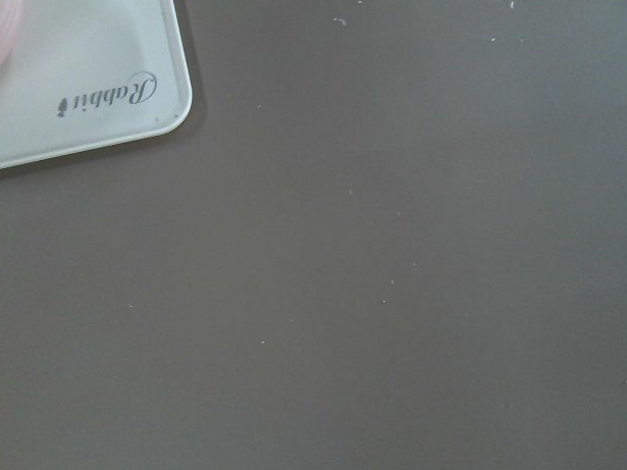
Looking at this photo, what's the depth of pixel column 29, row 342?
roughly 38.5 cm
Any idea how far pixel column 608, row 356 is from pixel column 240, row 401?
roughly 32.8 cm
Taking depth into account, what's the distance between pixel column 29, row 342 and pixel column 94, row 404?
roughly 7.3 cm
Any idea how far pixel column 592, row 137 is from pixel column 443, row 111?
roughly 14.6 cm
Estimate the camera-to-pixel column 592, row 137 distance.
roughly 44.9 cm
